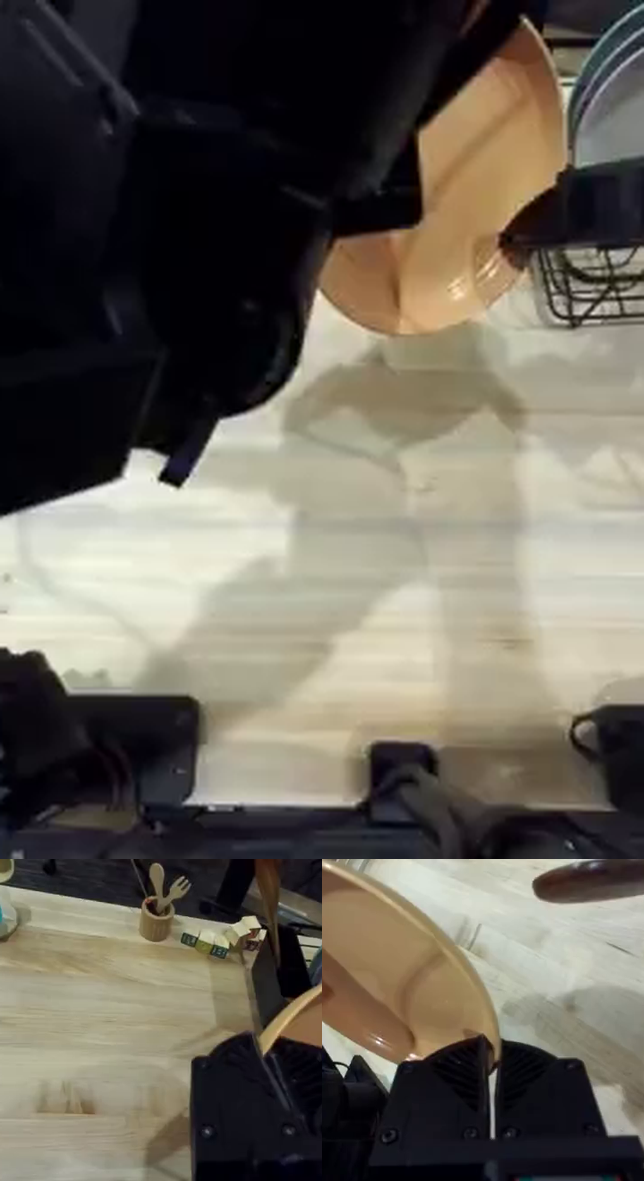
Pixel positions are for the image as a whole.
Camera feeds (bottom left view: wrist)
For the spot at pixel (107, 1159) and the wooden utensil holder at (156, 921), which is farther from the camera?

The wooden utensil holder at (156, 921).

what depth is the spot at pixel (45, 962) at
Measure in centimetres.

56.5 cm.

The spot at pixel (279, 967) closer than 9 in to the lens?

No.

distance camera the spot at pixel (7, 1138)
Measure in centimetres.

42.5 cm.

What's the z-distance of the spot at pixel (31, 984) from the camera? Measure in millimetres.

540 mm.

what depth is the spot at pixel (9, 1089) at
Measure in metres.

0.455 m.

